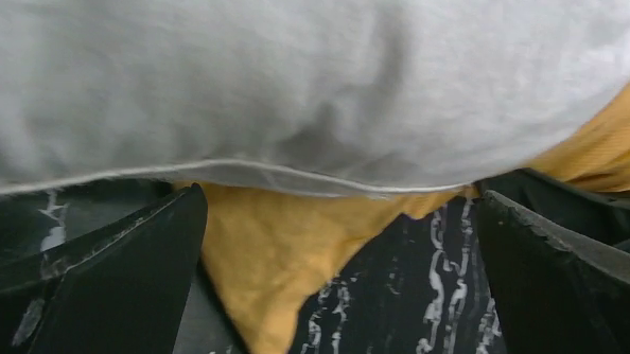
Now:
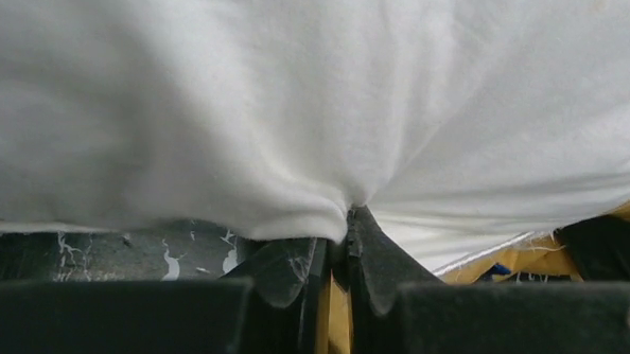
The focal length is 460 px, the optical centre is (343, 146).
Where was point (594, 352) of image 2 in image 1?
on the gripper
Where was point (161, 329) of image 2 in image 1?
on the gripper
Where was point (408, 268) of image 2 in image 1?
on the gripper
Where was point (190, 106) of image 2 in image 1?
out of view
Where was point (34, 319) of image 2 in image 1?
on the gripper
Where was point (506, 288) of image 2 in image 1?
on the gripper
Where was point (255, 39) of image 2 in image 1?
out of view
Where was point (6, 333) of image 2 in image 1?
on the gripper
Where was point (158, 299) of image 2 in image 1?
on the gripper
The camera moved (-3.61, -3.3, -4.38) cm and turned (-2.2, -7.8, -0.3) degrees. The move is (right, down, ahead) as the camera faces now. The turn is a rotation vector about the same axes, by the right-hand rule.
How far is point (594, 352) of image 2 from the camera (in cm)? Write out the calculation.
Match in image 1: it moves with the camera, so can't triangulate
Depth ≈ 3.0 cm
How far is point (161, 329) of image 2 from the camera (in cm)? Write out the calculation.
Match in image 1: it moves with the camera, so can't triangulate
Depth ≈ 3.1 cm
